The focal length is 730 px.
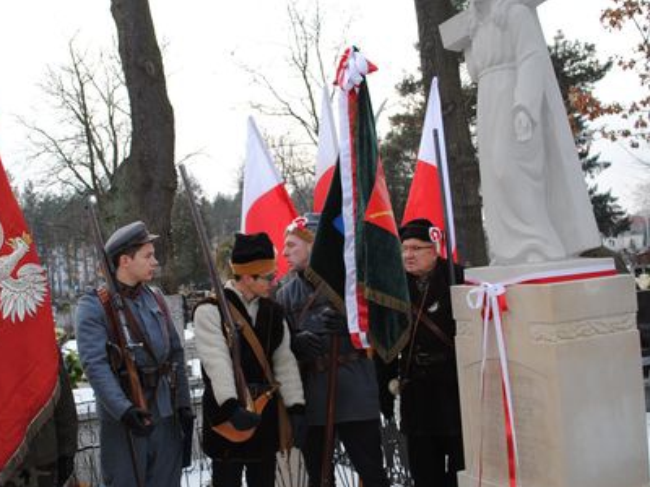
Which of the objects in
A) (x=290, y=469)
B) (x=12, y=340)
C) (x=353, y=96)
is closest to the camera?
(x=12, y=340)

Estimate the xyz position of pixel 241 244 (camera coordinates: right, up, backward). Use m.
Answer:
(-0.48, -0.01, -4.16)

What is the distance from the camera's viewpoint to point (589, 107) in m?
17.3

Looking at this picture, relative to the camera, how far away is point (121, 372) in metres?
3.91

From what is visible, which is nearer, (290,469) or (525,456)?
(525,456)

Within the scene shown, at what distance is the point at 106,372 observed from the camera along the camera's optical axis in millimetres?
3767

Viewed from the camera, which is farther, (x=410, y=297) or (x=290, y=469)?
(x=290, y=469)

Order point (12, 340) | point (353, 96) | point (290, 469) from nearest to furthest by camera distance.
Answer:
point (12, 340)
point (353, 96)
point (290, 469)

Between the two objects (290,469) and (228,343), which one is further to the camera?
(290,469)

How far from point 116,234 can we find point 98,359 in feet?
2.35

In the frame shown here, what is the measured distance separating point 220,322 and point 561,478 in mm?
1887

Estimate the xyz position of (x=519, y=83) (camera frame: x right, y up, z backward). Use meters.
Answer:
(1.04, 0.86, -4.01)

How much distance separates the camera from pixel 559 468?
348 centimetres

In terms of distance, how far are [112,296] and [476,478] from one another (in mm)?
2213

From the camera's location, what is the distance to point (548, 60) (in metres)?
4.05

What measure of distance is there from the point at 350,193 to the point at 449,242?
0.68m

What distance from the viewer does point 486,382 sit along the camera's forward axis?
3885 millimetres

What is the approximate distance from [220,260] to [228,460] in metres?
1.28

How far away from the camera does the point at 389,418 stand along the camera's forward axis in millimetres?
5215

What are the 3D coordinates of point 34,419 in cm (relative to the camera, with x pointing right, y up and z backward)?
(-139, -84, -344)

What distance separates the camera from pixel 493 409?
3874 millimetres

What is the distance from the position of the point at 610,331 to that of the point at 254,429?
1892 mm

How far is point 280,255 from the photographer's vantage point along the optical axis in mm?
6145
